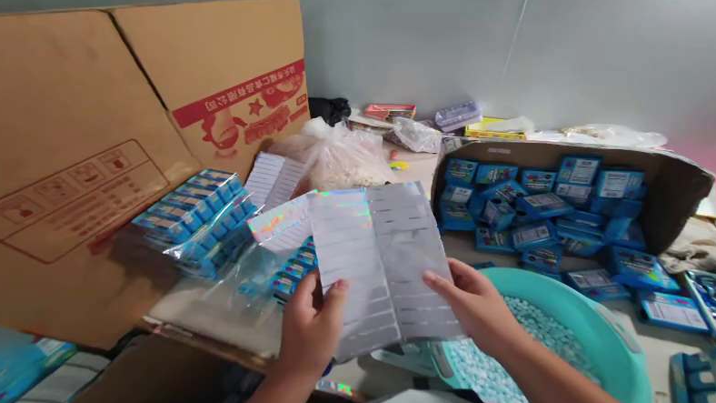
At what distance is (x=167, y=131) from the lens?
55.4 centimetres

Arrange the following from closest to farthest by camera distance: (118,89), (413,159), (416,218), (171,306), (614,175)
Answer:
(416,218) < (118,89) < (614,175) < (171,306) < (413,159)

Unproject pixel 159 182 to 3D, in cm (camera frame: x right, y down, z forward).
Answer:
(-40.5, -5.4, 59.8)

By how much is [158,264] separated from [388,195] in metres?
0.627

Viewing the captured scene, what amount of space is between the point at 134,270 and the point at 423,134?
97.7 cm

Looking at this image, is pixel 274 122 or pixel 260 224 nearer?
pixel 260 224

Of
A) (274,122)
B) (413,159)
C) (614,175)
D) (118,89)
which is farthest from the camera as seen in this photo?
(413,159)

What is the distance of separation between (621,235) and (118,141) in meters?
1.060

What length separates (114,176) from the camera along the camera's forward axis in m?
0.506

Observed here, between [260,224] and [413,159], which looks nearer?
[260,224]

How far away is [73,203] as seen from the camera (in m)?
0.472

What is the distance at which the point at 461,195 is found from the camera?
2.612 feet

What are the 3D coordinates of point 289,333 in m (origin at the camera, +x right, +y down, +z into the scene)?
(-0.072, 0.181, 0.339)

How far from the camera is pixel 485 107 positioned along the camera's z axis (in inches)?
42.99

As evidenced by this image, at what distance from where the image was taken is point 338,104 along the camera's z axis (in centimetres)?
121.7

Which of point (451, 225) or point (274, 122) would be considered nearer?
point (451, 225)

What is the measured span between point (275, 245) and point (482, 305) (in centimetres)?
52.7

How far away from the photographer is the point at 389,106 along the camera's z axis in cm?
120.8

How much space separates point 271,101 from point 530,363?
0.886 metres

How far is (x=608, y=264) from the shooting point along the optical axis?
26.52 inches

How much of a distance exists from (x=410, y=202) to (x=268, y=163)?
63.4cm

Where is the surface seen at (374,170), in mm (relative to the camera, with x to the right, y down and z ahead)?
(57, -138, 939)

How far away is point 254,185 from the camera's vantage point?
35.40 inches
